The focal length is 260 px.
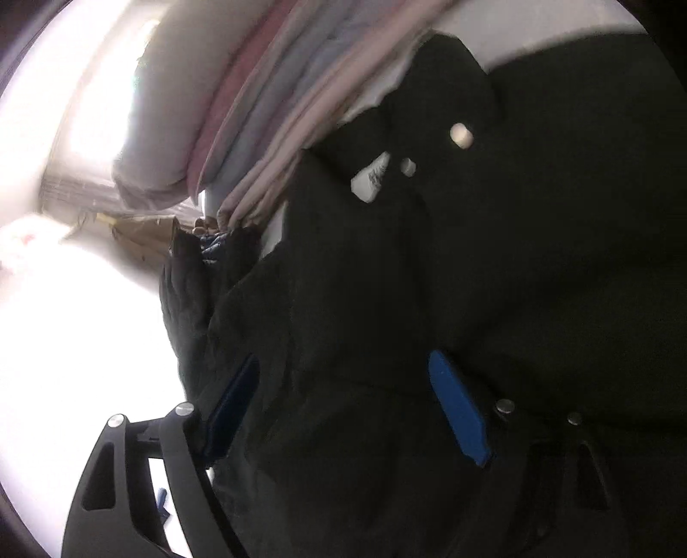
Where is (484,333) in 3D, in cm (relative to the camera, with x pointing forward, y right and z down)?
(11.6, 6.8, 2.3)

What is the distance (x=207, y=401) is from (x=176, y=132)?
1.782 ft

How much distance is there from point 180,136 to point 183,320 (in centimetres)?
37.1

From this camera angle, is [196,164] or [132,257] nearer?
[196,164]

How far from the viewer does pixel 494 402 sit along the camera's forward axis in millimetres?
76

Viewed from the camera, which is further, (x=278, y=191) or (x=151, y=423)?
(x=278, y=191)

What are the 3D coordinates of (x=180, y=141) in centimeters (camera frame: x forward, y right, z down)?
(40.1, -33.8, -29.7)

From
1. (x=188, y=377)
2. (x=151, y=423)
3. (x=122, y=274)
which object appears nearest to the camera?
(x=151, y=423)

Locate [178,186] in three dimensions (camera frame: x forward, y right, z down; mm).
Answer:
(499, -393, -237)

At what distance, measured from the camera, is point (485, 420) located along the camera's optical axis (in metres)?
0.068

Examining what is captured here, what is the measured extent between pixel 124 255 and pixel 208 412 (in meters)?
2.350

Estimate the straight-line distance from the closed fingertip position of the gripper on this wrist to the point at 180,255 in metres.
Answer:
0.473

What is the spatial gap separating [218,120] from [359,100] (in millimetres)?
278

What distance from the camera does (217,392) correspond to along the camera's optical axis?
8.4 centimetres

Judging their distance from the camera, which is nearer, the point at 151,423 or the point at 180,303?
the point at 151,423

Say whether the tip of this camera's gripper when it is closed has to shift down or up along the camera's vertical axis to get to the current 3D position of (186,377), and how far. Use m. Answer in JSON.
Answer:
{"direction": "down", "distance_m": 0.123}

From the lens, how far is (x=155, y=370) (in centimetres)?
118.6

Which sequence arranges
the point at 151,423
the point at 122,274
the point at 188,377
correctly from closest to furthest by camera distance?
the point at 151,423
the point at 188,377
the point at 122,274

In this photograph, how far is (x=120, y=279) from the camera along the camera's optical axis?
1.446m

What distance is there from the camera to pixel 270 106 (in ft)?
1.316

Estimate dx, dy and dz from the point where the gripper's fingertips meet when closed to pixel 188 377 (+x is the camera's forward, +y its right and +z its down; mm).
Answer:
(248, -271, 120)

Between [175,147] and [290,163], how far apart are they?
259mm

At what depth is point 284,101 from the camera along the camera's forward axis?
0.399 meters

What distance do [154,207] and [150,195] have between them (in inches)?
1.59

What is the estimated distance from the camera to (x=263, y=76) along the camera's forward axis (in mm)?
342

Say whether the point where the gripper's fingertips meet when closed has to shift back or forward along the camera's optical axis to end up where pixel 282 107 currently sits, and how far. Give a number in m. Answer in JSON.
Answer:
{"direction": "forward", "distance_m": 0.280}

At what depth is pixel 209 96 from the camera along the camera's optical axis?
13.75 inches
